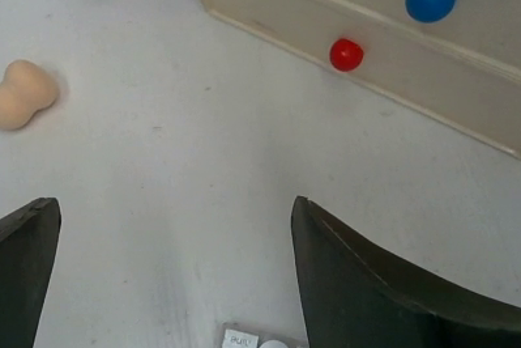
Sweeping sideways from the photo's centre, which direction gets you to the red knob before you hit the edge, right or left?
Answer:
right
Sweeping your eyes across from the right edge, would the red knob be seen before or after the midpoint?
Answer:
before
